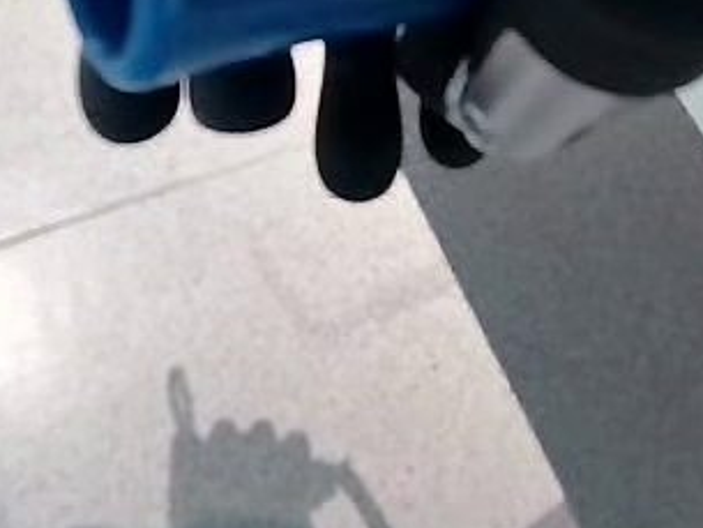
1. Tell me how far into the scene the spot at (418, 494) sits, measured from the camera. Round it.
43 centimetres
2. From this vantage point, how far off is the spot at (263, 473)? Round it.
41 centimetres
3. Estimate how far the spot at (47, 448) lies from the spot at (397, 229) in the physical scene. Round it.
25 centimetres
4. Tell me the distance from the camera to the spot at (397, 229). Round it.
49 centimetres
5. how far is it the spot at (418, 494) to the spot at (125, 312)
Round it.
20 centimetres
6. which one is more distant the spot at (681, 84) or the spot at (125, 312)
the spot at (125, 312)
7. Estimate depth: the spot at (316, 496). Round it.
41 centimetres
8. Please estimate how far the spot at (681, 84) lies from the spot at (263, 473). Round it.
36 centimetres
